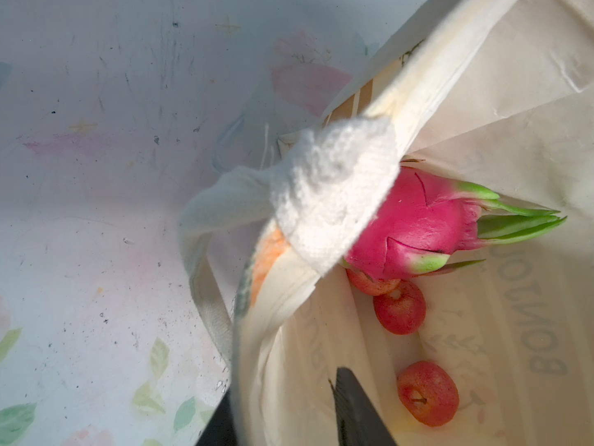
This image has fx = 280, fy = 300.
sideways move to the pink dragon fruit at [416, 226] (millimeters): right by 72
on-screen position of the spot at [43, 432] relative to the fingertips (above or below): below
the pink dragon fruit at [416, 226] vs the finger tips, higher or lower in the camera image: higher
